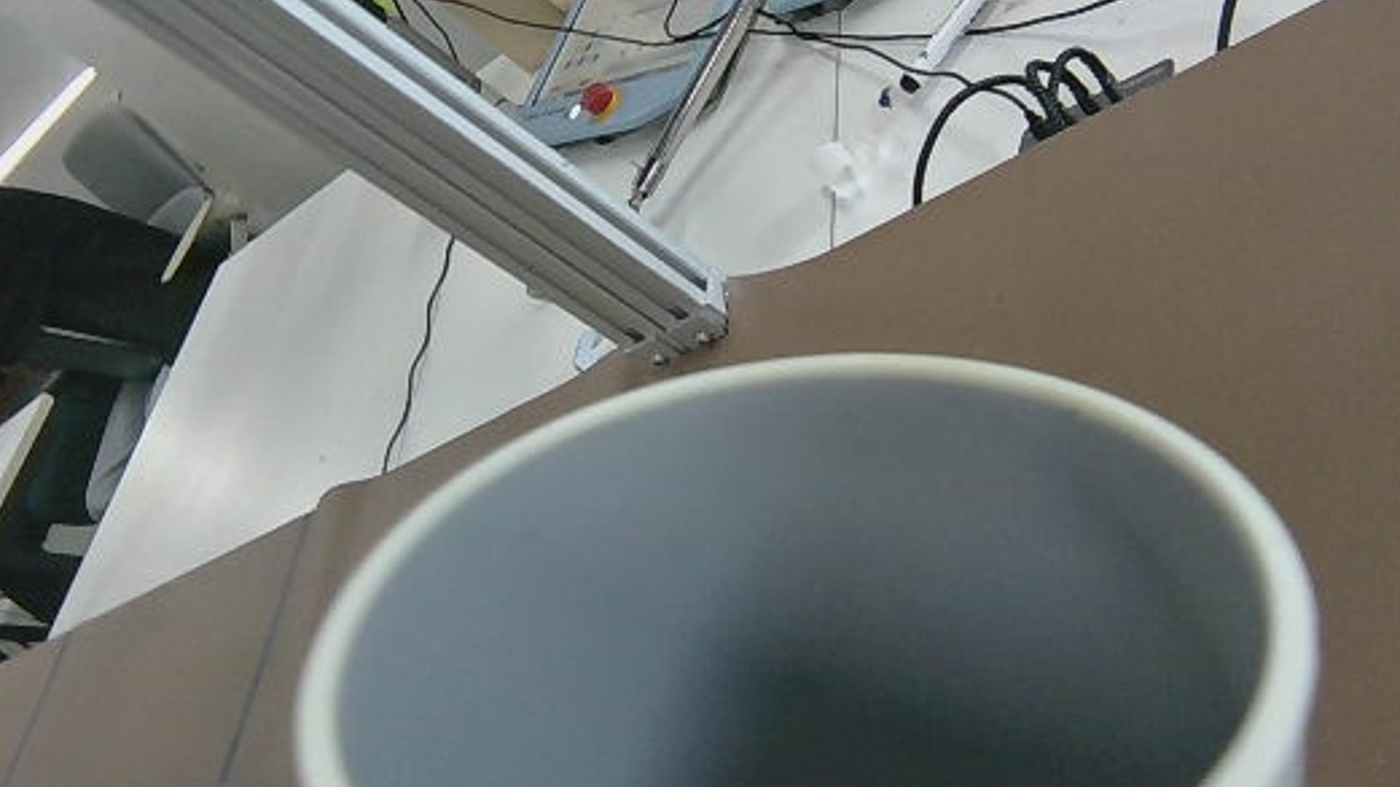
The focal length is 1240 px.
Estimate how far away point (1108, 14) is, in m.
0.739
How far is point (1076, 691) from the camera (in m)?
0.131
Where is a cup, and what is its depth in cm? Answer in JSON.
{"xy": [820, 629], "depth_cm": 14.4}
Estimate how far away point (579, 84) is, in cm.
117.4
